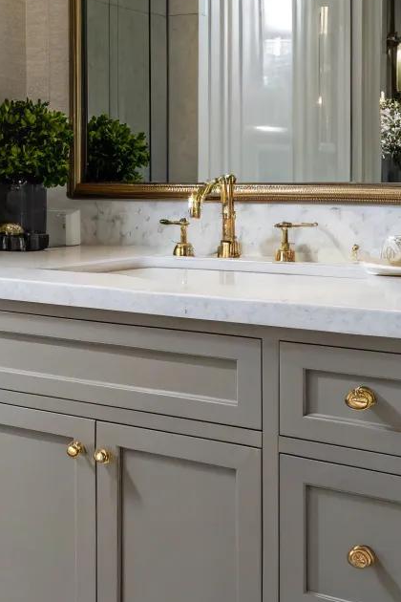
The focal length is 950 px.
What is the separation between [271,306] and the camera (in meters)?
1.38

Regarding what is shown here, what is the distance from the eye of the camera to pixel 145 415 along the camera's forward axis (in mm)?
1542

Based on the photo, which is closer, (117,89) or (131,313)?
(131,313)

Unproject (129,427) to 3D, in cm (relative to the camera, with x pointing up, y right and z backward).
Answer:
(-20, -12, -156)

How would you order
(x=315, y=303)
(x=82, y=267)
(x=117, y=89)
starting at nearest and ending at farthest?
1. (x=315, y=303)
2. (x=82, y=267)
3. (x=117, y=89)

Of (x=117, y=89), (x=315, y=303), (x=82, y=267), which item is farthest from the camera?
(x=117, y=89)

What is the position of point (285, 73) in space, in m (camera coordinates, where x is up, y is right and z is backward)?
(0.49, 0.19, -2.04)

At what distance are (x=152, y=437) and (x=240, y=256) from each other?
0.67m

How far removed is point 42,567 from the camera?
168cm

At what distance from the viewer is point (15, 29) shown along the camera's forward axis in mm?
2367

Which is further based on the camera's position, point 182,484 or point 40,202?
point 40,202

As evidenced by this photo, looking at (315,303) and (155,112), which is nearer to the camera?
(315,303)

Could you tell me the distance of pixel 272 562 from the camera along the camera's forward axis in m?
1.45

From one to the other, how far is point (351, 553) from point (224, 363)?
32cm

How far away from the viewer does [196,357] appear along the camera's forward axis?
1.49 meters

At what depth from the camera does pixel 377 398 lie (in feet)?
4.43

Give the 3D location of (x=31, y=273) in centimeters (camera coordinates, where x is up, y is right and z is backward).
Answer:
(5, -31, -170)

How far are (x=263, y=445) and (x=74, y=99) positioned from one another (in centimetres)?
121

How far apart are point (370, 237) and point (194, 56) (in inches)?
22.9

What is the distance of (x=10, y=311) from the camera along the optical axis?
5.43 ft

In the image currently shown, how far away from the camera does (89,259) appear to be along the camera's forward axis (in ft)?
6.56

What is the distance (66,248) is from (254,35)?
66 centimetres

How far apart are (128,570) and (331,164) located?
93 centimetres
